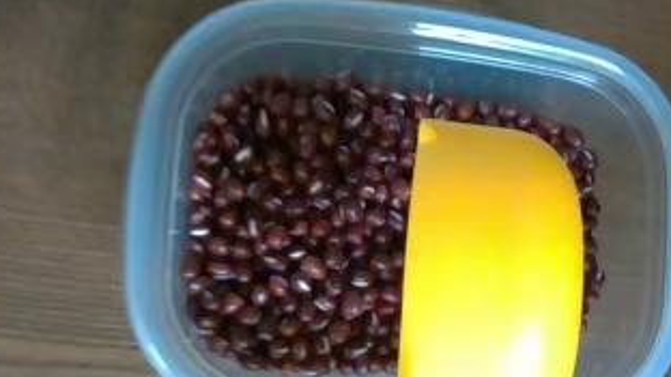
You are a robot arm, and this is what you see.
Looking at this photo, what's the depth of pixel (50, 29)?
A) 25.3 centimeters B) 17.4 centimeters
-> A
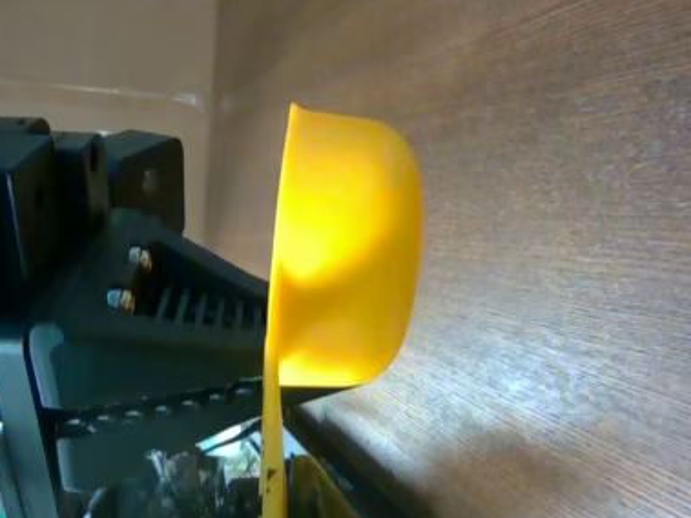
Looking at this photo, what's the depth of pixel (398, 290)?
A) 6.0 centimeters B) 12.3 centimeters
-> B
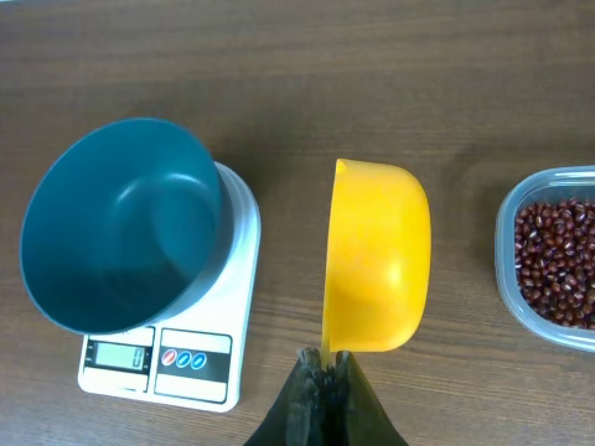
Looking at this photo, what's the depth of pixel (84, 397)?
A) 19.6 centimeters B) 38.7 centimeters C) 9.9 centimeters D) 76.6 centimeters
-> B
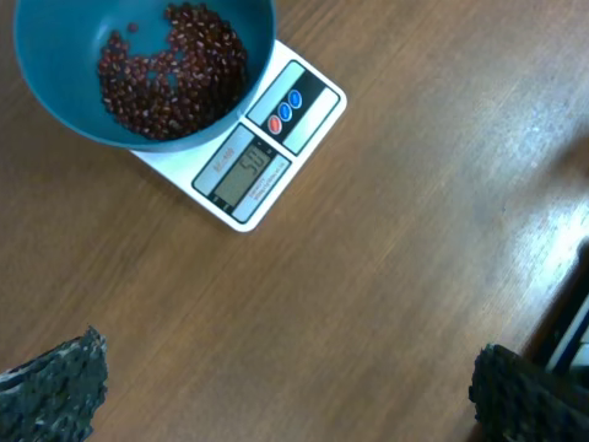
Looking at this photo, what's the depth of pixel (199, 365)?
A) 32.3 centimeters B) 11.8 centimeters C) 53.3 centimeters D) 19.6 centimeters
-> A
